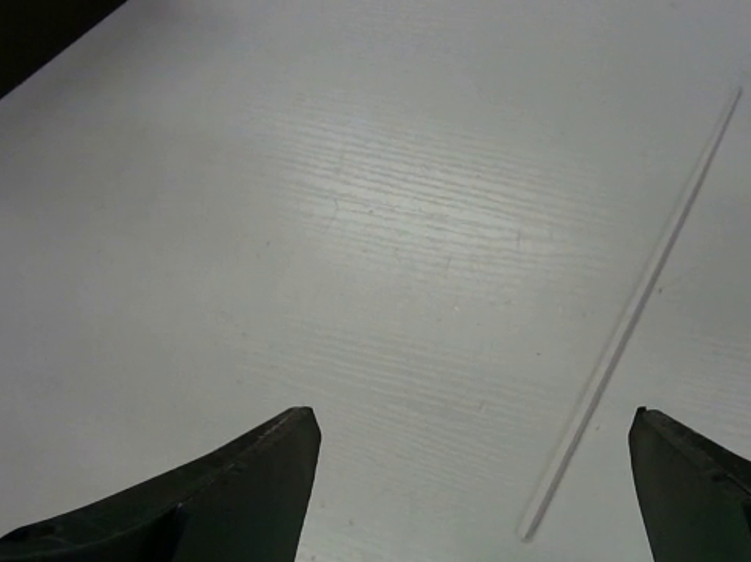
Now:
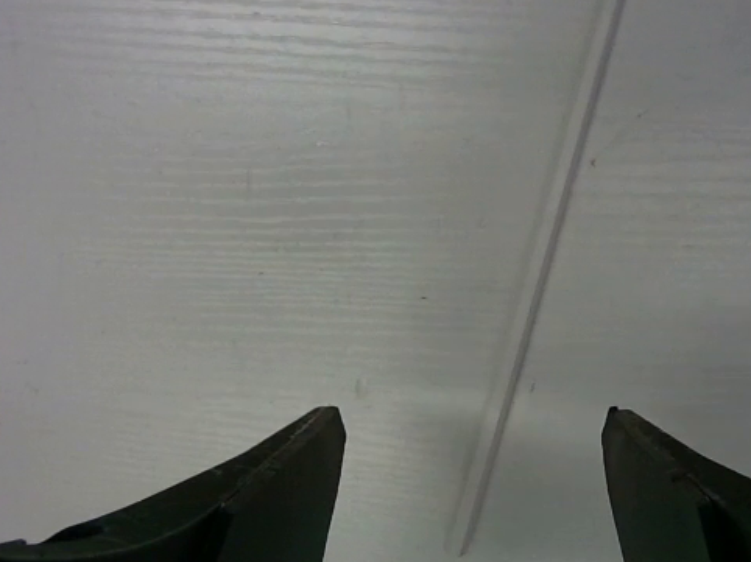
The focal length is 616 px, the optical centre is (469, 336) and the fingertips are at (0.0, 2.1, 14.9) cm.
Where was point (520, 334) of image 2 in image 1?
[596, 387]
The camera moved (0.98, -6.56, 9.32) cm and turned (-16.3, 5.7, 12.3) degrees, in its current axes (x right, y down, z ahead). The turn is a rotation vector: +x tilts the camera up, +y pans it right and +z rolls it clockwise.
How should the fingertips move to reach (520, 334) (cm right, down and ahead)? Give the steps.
In image 1: (596, 387)
Lens distortion: small
Corrected for the turn = (596, 387) rotated by (16.3, -5.7, -12.3) degrees = (524, 190)
Shift in y = 190 - 334 = -144 px
Pixels from centre = 190 - 336 = -146 px
Depth = (focal length × move down - pixels from centre × move ahead) / shift = (616 × (-6.56) - (-146) × 9.32) / (-144) = (-4040.96 - (-1360.72)) / (-144) = -2680.24 / (-144) = 18.6 cm
Right of the camera = (x - centre x) × depth / focal length = (520 - 469) × 18.6 / 616 = 1.5 cm
Down from the camera = (y - centre y) × depth / focal length = (334 - 336) × 18.6 / 616 = -0.1 cm
Offset = (right, down, depth) - fingertips = (1.5, -0.1, 18.6) - (0.0, 2.1, 14.9) = (1.5, -2.2, 3.7) cm
If I closed now, would that point be between the fingertips? no
